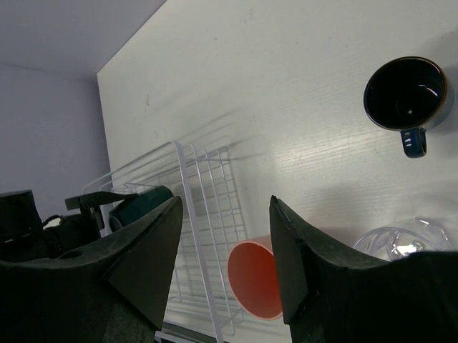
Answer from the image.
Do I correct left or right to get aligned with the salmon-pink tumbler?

I'm going with right.

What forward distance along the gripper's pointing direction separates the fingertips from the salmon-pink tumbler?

The salmon-pink tumbler: 4.6cm.

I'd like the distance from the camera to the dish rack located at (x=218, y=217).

About 52.3cm.

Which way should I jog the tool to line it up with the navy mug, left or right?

Right for the navy mug.

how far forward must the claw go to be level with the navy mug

Something like 17.2cm.

